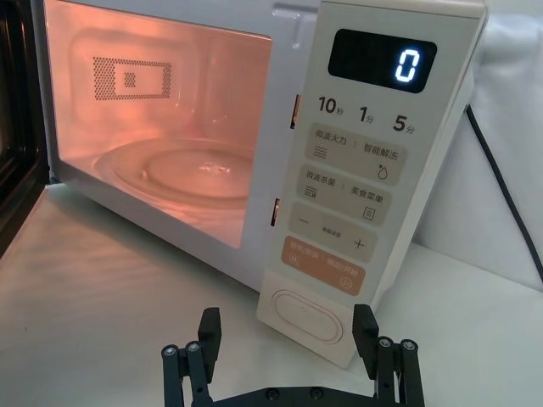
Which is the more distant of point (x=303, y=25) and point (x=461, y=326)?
point (x=461, y=326)

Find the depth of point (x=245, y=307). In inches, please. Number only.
12.0

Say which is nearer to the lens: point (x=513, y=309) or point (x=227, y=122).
point (x=513, y=309)

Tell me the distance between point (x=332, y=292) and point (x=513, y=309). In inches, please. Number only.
11.3

